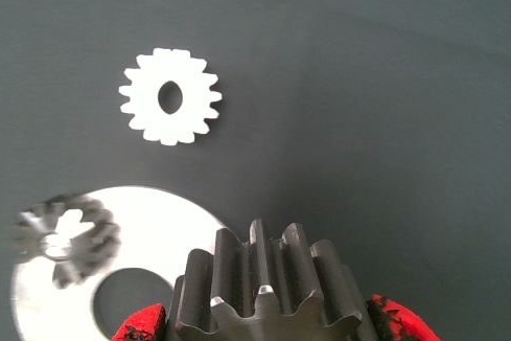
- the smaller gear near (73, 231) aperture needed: 4.8cm
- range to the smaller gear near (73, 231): 20.1cm
